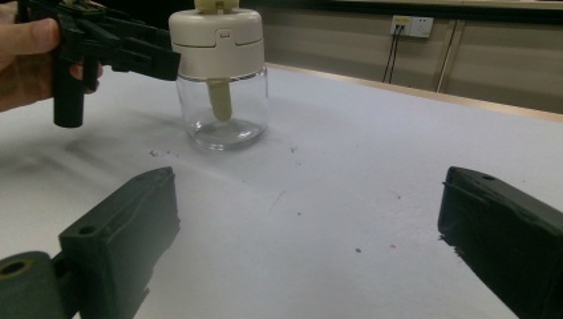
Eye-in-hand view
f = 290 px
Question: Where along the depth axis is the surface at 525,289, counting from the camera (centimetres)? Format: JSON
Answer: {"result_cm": 6.3}

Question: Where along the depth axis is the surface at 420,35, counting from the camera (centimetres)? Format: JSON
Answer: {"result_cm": 125.4}

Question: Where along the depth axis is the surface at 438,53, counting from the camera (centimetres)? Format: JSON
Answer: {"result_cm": 126.8}

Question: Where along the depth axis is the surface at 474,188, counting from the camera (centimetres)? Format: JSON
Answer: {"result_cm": 7.5}

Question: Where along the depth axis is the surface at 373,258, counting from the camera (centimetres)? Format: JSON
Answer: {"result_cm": 16.7}

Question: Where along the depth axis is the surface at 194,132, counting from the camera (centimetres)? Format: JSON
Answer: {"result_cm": 26.9}

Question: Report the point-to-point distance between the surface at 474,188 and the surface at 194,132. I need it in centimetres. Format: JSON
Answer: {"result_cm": 23.6}

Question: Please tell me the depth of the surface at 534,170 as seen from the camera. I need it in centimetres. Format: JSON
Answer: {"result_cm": 24.3}

